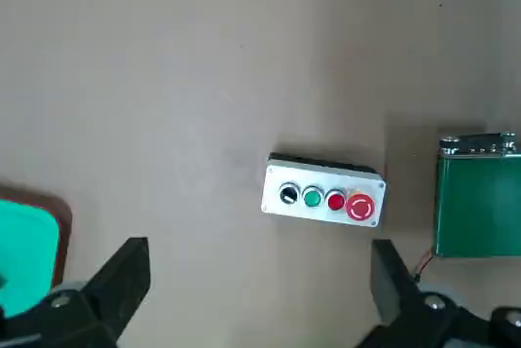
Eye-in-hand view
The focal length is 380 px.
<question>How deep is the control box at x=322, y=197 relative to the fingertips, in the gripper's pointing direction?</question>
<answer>36.4 centimeters</answer>
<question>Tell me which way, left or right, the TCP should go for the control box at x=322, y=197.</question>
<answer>right</answer>
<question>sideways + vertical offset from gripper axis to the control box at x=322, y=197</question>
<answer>right 5.8 centimeters; down 10.1 centimeters</answer>
